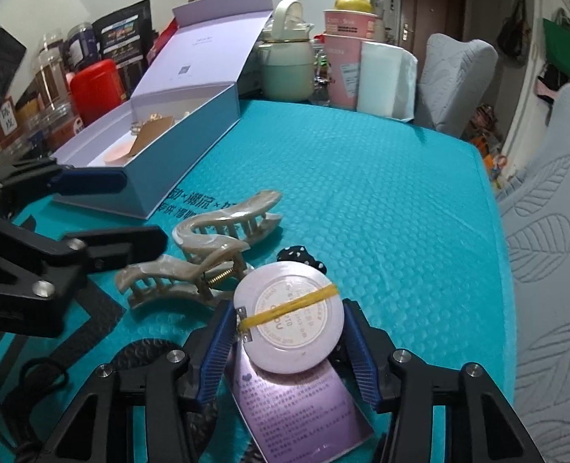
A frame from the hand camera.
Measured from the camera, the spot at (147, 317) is 14.4 centimetres away.
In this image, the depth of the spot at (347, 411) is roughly 9.2 centimetres.
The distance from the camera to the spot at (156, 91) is 34.3 centimetres.
